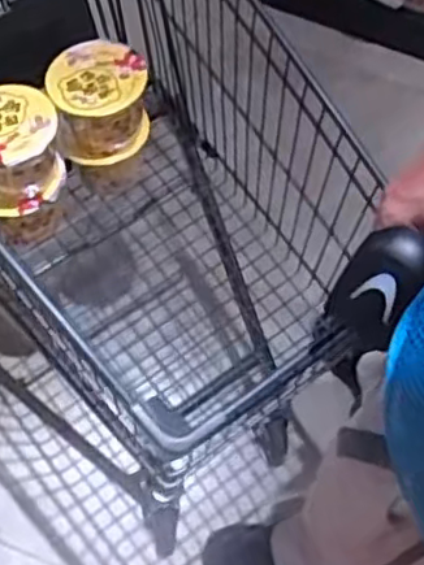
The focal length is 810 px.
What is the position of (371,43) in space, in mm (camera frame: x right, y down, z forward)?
(352, -528, 1743)

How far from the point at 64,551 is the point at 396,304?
945mm

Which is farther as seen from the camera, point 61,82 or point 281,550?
point 281,550

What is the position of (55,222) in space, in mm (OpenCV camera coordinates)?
(-222, -85, 1129)

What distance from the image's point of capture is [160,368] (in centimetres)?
105.1

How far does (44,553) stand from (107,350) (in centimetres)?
52.4

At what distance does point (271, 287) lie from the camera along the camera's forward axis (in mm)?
1119

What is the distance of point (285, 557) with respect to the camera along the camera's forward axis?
1.354 metres

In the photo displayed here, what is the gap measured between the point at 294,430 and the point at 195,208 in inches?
19.34

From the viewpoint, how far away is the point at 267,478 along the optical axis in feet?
4.766

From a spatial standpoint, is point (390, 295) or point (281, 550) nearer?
point (390, 295)

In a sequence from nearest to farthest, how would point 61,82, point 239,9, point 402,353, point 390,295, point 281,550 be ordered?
point 402,353
point 390,295
point 239,9
point 61,82
point 281,550

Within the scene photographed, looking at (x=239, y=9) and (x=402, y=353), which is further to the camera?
(x=239, y=9)

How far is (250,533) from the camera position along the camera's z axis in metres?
1.378

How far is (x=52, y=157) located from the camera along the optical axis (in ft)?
3.466

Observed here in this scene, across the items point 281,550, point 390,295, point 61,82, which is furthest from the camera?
point 281,550

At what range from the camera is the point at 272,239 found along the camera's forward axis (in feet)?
3.751

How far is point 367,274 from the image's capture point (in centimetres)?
66.4

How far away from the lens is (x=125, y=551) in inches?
55.00

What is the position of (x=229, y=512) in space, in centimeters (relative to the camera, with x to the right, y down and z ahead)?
(2.8, 38.7, 143.6)

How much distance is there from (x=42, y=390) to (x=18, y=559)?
276 millimetres

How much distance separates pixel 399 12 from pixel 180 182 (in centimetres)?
76.7

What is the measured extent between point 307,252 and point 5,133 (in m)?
0.420
